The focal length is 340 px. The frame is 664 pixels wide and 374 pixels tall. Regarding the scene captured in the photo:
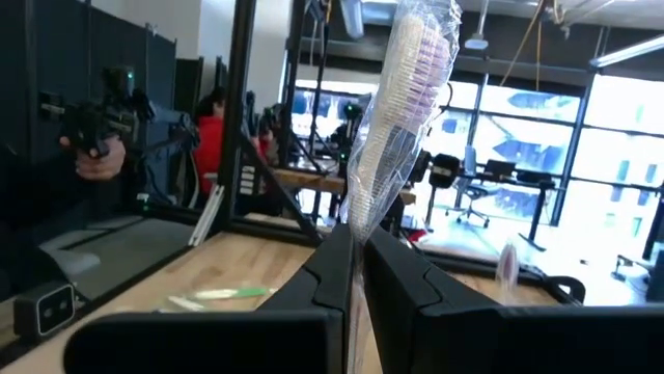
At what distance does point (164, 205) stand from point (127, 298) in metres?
0.41

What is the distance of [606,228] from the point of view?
12.964 ft

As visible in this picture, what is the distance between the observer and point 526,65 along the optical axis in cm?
400.8

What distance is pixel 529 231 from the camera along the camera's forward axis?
3969 millimetres

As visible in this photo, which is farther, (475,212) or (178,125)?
(475,212)

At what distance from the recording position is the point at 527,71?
158.03 inches

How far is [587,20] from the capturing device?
12.263 ft

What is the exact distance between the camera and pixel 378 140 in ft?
0.35

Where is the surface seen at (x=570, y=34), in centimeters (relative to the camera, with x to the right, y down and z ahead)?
(278.7, -172.4, 386.1)

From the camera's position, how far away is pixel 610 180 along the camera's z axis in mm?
3929

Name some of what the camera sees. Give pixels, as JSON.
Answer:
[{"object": "clear-wrapped toothbrush", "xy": [399, 114]}]

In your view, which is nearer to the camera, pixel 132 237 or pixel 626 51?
pixel 132 237

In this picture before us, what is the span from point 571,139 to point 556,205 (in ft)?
2.65

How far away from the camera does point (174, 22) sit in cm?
352.6

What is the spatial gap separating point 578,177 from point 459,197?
1405 mm

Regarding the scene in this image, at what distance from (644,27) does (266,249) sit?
493.2 cm

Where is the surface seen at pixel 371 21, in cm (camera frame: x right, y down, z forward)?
(50.6, -196.6, 406.6)
